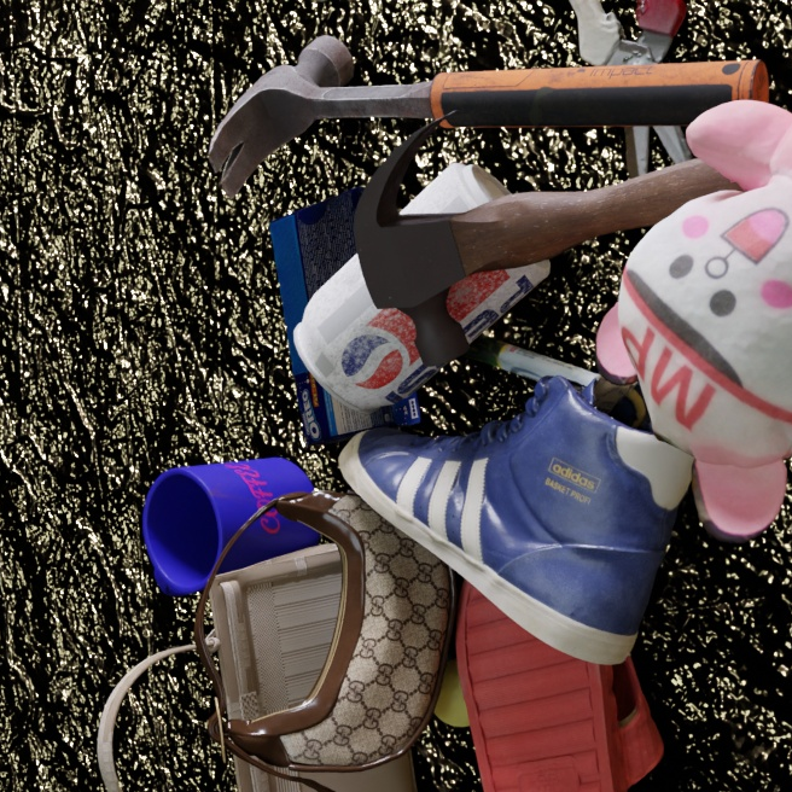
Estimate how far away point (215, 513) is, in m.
0.701
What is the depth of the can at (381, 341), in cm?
61.2
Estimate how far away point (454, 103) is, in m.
0.562
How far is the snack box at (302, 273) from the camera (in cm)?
70.0
